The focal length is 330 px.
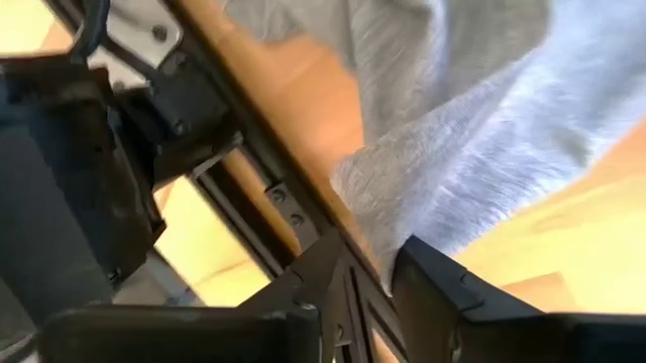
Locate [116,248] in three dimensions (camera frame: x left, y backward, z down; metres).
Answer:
(0.071, -0.109, 0.021)

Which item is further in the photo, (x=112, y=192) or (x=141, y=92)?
(x=141, y=92)

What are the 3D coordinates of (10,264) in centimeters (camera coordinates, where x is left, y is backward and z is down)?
(8.5, -8.7, 2.2)

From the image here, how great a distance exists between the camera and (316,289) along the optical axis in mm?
64

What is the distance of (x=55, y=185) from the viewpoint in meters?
0.092

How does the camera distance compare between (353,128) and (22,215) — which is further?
(353,128)

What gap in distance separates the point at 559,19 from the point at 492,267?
5.79 inches

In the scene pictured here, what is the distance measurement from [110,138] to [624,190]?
23.7 cm

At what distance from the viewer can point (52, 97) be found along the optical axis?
9.8 cm

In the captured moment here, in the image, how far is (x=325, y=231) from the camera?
22.1 centimetres

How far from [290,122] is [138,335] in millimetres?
188

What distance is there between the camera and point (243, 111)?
7.71 inches

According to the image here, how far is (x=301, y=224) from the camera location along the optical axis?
22.1cm

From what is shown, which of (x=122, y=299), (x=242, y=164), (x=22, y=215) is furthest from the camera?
(x=242, y=164)

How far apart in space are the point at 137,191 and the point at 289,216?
111 millimetres

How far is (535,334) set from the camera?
0.119 feet

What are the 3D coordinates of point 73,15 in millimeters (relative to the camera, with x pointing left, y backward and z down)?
(165, -212, -111)

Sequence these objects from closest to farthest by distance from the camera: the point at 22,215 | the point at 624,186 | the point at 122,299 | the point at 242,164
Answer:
the point at 22,215, the point at 122,299, the point at 624,186, the point at 242,164

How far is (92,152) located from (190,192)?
14.8 centimetres

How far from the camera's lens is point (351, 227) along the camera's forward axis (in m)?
0.230

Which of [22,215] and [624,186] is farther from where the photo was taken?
[624,186]

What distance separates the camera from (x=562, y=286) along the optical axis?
20.5 centimetres

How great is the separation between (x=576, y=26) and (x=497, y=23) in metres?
0.033
